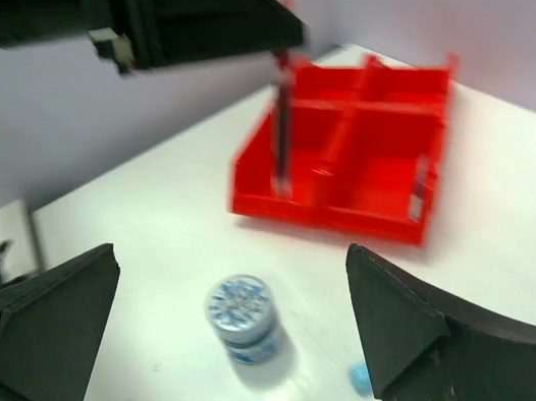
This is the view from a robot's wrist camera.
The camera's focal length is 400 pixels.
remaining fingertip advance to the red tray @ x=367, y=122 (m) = 0.352
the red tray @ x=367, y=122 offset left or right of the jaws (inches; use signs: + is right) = +6.6
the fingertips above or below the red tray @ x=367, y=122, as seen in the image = below
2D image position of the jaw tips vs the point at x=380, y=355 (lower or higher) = higher
